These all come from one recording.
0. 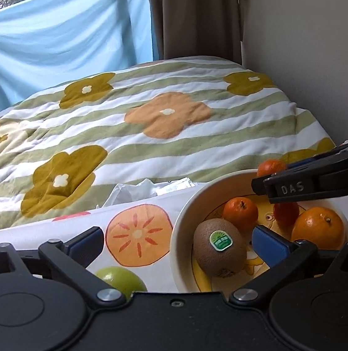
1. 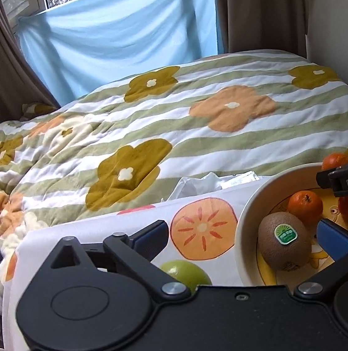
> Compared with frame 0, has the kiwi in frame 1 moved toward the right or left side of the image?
right
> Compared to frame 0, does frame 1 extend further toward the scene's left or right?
left
